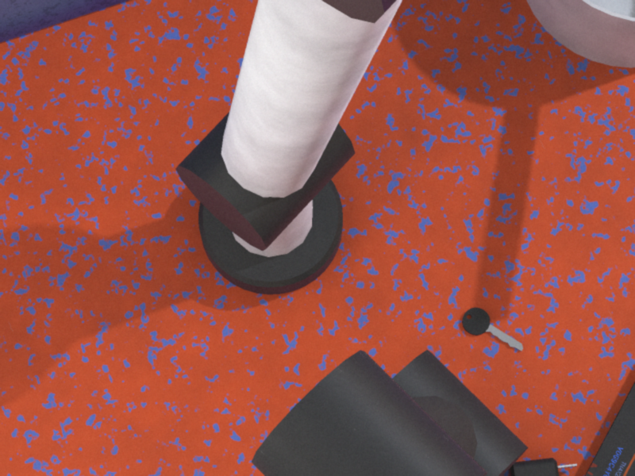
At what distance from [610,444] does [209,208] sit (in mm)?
389

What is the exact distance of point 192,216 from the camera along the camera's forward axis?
1605 millimetres

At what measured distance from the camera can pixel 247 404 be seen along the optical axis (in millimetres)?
1564

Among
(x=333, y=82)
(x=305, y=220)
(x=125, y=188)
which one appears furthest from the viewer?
(x=125, y=188)

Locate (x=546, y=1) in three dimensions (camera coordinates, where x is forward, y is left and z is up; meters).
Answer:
(1.599, -0.195, 0.201)

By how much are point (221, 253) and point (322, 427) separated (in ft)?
1.73

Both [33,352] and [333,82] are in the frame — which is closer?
[333,82]

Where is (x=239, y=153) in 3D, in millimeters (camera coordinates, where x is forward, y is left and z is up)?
(1288, 54, 58)

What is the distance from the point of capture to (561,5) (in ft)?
5.16

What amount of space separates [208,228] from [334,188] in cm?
11.1

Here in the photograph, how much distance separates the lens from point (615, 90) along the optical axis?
5.361 feet

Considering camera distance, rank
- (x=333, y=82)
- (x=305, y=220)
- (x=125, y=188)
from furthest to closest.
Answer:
(x=125, y=188), (x=305, y=220), (x=333, y=82)

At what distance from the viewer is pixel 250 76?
111.3cm

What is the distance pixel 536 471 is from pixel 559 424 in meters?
0.05

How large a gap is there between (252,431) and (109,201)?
0.23m

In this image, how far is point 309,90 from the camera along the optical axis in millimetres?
1050

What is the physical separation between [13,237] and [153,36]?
0.21 meters

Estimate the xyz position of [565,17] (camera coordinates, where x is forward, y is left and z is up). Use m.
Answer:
(1.588, -0.210, 0.186)

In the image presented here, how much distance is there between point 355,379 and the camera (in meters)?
1.06

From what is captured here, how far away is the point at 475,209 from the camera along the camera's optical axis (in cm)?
160.6

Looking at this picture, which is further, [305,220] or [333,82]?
[305,220]

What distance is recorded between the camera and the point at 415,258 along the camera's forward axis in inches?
62.82
